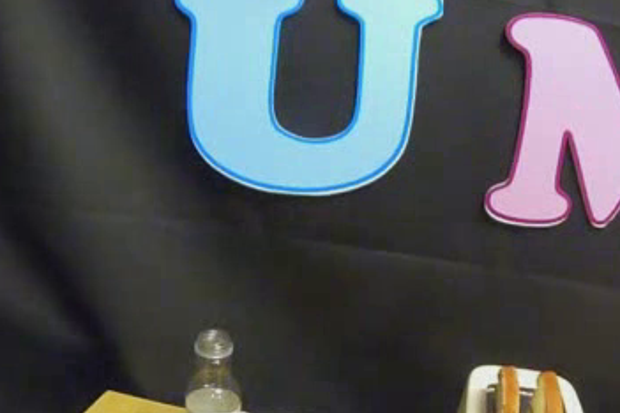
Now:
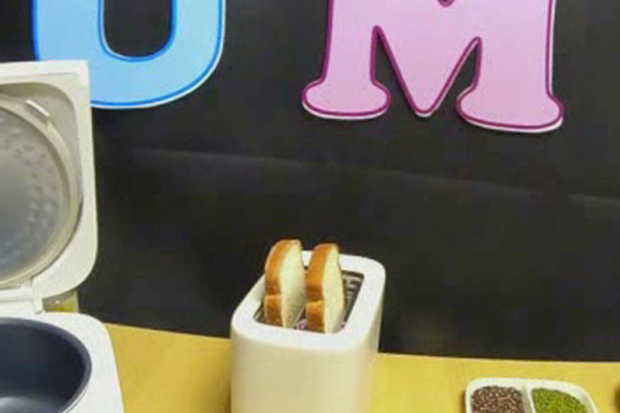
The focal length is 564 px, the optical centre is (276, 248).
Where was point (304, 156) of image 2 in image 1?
[474, 259]
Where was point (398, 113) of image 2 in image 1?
[575, 223]
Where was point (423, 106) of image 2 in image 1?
[599, 217]
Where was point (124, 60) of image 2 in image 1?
[296, 139]
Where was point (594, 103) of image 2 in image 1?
out of view
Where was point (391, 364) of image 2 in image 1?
out of view
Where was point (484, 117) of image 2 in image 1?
out of view
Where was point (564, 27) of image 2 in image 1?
out of view
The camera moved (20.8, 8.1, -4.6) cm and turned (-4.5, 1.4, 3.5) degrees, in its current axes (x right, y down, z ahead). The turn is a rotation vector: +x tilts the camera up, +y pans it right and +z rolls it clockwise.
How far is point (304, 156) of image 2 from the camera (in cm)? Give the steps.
In image 1: (474, 259)
Lens distortion: too large to triangulate
Depth ≈ 73.4 cm
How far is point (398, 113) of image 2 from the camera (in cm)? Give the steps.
In image 1: (575, 223)
Lens distortion: too large to triangulate
Depth ≈ 70.5 cm
